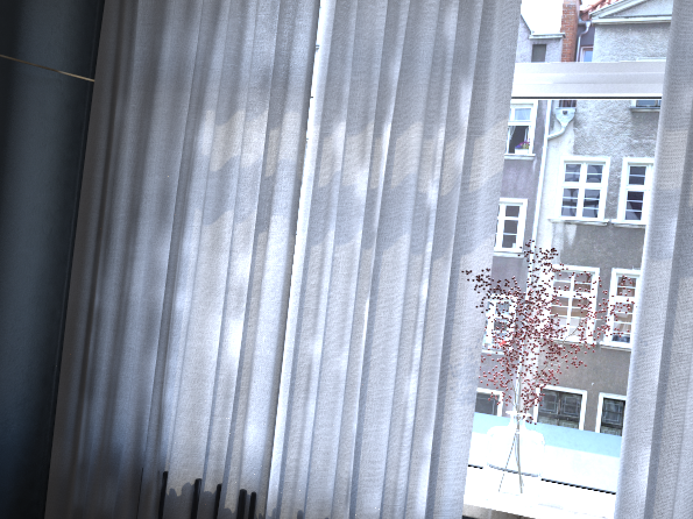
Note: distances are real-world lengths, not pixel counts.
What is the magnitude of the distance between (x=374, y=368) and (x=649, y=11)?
142cm

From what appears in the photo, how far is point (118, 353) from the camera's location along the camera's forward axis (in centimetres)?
370

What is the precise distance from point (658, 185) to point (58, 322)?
2.35 m

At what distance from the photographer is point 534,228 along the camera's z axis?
135 inches

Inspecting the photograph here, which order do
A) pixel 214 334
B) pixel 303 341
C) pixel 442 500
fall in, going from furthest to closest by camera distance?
1. pixel 214 334
2. pixel 303 341
3. pixel 442 500

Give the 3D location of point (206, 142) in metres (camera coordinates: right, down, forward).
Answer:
(-0.49, -0.41, 3.63)

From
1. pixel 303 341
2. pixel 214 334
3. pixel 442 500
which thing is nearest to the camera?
pixel 442 500

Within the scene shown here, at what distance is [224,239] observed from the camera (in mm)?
3560

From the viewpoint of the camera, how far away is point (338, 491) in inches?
126

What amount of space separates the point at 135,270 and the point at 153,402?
489 millimetres

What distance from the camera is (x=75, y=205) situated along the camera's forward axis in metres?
4.07

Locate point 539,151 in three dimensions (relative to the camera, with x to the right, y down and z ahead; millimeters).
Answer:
(633, -353, 3446)

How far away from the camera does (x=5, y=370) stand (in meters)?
3.80

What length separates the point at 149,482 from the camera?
356 cm

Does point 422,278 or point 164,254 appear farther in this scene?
point 164,254

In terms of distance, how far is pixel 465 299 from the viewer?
10.1ft

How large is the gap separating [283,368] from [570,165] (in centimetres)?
114

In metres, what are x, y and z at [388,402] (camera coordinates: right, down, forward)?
(0.13, 0.44, 3.19)

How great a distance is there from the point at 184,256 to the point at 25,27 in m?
1.05

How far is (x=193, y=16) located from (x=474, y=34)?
1.08m

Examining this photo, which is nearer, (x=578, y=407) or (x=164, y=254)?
(x=578, y=407)

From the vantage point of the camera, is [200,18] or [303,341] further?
[200,18]

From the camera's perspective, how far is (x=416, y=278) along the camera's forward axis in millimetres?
3131
